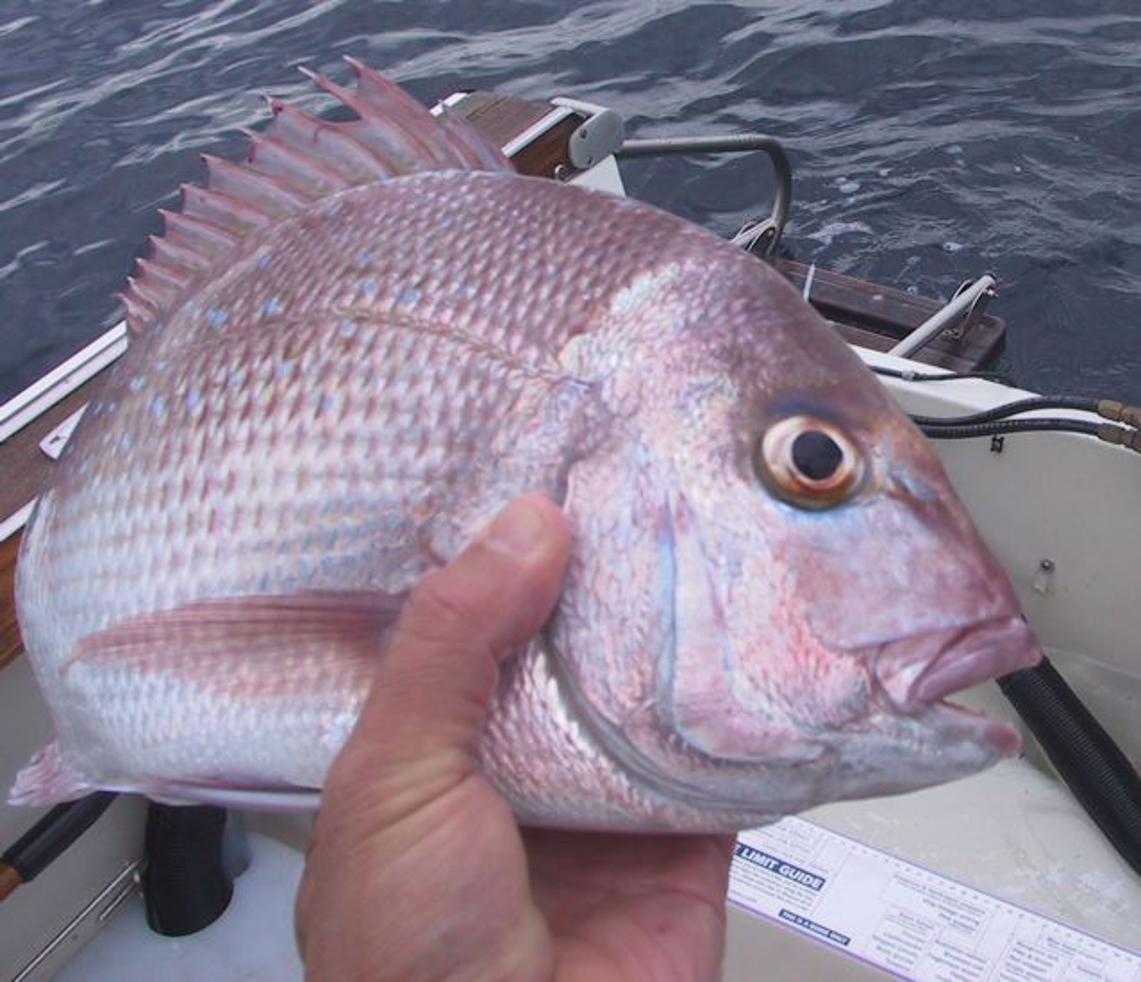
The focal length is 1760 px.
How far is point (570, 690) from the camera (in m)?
0.668
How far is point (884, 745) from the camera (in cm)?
63.8
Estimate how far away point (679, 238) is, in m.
0.715
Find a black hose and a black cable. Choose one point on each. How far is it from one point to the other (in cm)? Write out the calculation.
Black hose: pixel (1015, 409), depth ~ 119.6 cm
Black cable: pixel (945, 375), depth ~ 129.3 cm
Gap in the image plane ~ 4.0 cm
Depth gap = 129.3 - 119.6 = 9.7 cm
Total distance = sqrt(gap in the image plane**2 + depth gap**2) = sqrt(4.0**2 + 9.7**2) = 10.5 cm
